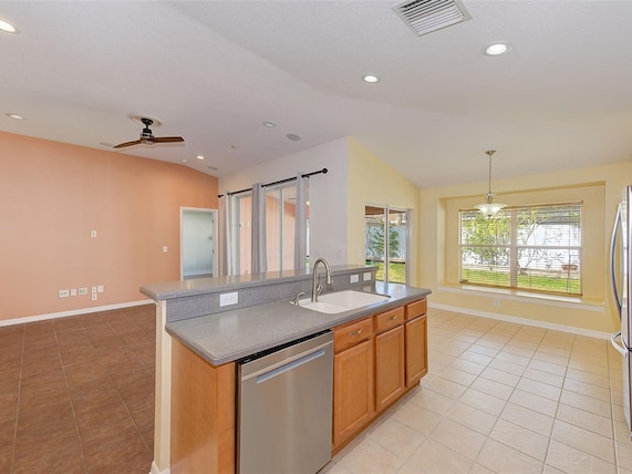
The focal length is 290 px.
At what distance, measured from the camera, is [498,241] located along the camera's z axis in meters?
5.31

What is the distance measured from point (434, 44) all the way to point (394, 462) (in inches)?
112

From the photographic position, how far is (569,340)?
4.00 m

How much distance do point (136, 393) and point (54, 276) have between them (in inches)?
148

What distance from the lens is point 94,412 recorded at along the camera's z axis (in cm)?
239

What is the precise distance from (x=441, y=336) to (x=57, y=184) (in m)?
6.75

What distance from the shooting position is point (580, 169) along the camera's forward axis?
4100 millimetres

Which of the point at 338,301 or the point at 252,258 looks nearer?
the point at 338,301

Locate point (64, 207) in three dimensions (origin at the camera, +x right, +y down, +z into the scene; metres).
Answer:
(-4.40, -0.51, 5.10)

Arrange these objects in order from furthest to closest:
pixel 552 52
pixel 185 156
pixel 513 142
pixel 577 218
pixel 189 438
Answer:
pixel 185 156 > pixel 577 218 > pixel 513 142 > pixel 552 52 > pixel 189 438

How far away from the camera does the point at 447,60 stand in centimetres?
221

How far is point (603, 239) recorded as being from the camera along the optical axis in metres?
4.20

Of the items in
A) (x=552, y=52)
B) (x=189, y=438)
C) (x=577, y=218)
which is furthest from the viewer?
(x=577, y=218)

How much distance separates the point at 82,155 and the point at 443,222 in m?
6.93

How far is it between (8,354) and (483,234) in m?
7.30

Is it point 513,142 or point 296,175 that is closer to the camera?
point 513,142

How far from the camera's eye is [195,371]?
4.80 feet

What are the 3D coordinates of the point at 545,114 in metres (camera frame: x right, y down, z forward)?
(2.34, -1.25, 2.93)

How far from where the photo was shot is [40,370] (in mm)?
3108

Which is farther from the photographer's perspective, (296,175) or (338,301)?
(296,175)

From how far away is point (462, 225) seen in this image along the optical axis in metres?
5.77

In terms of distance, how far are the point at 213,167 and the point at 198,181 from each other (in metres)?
0.71

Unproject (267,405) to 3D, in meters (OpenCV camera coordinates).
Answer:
(-0.24, 0.83, 1.42)
